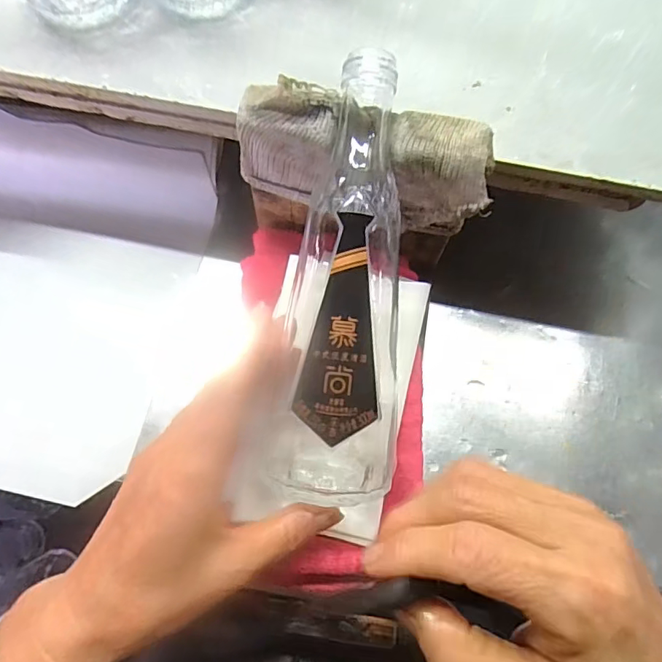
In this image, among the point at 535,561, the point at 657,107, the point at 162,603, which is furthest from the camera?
the point at 657,107

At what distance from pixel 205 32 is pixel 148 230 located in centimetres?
16.8

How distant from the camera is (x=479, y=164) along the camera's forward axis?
244 mm

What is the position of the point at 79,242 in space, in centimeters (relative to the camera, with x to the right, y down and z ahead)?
(-19.7, -6.9, 40.5)

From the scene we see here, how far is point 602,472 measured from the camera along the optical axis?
1.120 feet

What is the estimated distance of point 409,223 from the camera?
0.288 metres

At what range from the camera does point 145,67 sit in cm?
29.3

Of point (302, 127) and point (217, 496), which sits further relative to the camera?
point (302, 127)

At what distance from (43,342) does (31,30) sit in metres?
0.209

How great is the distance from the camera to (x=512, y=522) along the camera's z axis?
17.5cm

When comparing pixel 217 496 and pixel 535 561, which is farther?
pixel 217 496

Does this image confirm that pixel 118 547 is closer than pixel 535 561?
No

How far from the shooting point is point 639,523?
0.331 meters

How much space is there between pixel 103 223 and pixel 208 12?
183 mm

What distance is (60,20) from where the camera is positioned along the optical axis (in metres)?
0.292

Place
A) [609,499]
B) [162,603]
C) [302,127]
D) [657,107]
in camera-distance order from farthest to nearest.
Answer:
[609,499], [657,107], [302,127], [162,603]

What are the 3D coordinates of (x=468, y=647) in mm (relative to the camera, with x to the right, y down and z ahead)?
(46, 106, 174)

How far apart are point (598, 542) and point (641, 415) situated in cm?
22.8

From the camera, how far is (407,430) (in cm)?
29.0

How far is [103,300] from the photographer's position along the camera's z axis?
1.340 ft

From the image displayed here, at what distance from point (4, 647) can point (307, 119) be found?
0.861 feet

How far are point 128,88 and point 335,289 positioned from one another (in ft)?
0.568

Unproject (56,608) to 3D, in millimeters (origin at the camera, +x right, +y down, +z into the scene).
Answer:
(-112, 113, 210)
